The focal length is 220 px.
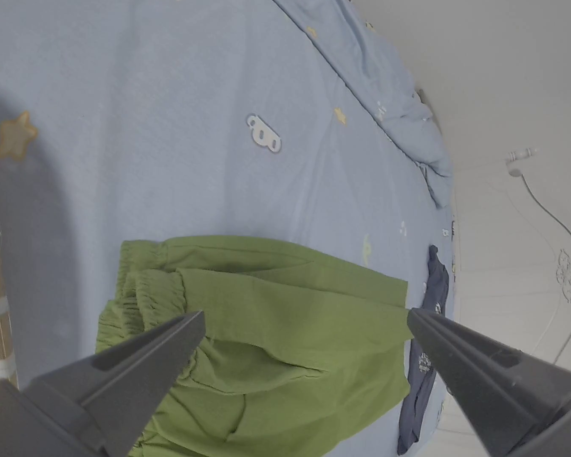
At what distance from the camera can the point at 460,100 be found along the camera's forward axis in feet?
3.630

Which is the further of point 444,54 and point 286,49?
point 444,54

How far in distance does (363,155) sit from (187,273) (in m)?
0.368

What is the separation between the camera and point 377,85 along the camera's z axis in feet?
1.398

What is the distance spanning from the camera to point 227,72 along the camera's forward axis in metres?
0.210

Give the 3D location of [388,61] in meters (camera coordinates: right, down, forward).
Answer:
(0.282, -0.467, 0.471)

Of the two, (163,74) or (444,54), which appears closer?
(163,74)

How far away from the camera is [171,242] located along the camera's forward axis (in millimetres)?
154

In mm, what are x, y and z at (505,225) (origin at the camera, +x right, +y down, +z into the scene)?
(1061, 8, 760)

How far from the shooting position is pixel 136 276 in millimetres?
125

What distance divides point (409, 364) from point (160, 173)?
63.3 centimetres

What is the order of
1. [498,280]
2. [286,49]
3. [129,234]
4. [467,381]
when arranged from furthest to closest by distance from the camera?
[498,280]
[286,49]
[129,234]
[467,381]

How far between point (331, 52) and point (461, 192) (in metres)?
1.133

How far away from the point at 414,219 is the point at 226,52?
58.6 cm

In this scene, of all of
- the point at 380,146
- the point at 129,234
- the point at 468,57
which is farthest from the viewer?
the point at 468,57

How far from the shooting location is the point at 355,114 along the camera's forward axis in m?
0.400

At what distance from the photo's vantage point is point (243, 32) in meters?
0.228

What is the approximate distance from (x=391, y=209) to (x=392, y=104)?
10.68 inches

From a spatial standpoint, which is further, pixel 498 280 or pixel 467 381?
pixel 498 280

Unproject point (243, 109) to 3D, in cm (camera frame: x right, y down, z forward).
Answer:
(-4.9, -13.1, 22.2)

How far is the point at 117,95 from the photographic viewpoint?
0.138 metres

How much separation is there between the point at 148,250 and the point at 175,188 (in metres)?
0.058

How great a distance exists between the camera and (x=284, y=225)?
0.800ft
